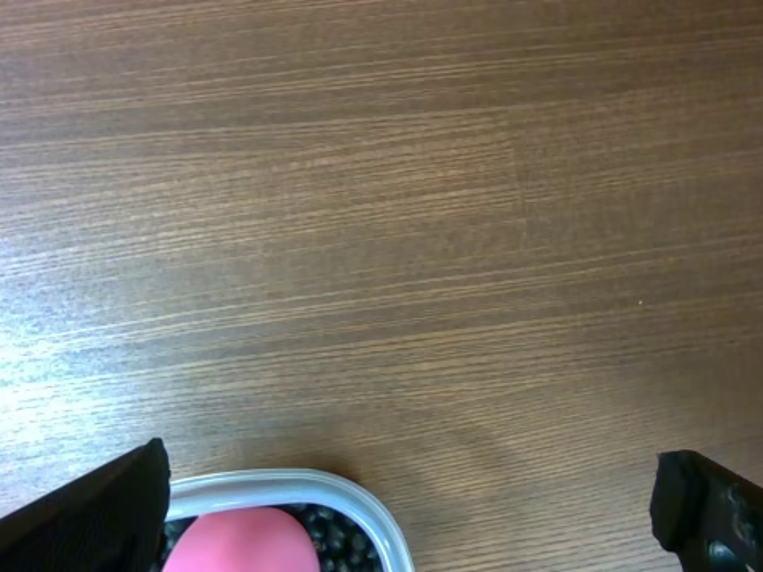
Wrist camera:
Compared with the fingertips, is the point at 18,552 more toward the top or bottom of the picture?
bottom
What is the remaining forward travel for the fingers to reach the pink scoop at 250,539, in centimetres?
7.0 centimetres
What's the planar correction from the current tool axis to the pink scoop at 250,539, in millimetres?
67 millimetres left, 104 millimetres down
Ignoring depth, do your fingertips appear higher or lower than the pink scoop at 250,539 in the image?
higher
